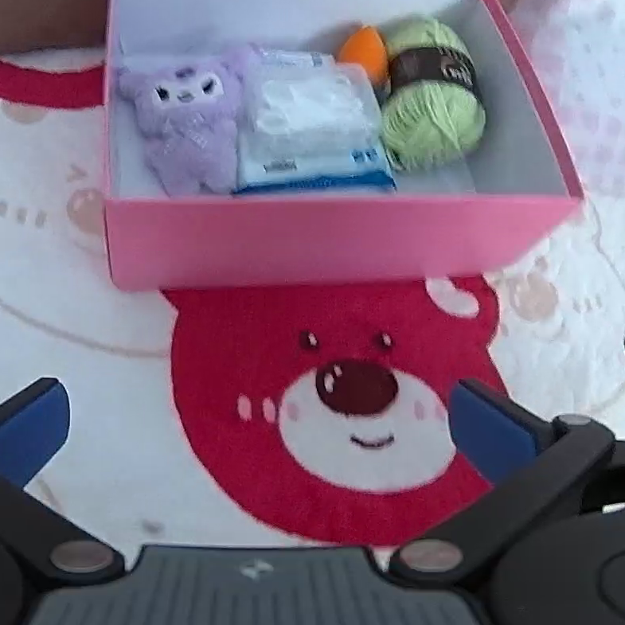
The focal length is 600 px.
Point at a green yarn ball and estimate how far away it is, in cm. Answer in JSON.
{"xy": [434, 95], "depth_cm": 39.5}
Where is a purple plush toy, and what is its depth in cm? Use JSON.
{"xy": [184, 127], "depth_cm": 38.7}
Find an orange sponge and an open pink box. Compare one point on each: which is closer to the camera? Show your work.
Orange sponge: pixel (363, 50), depth: about 43.0 cm
Open pink box: pixel (326, 240), depth: about 33.2 cm
Depths: 33.2 < 43.0
Answer: open pink box
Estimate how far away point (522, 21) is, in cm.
45.3
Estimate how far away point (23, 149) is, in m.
0.398
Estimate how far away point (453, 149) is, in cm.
40.5
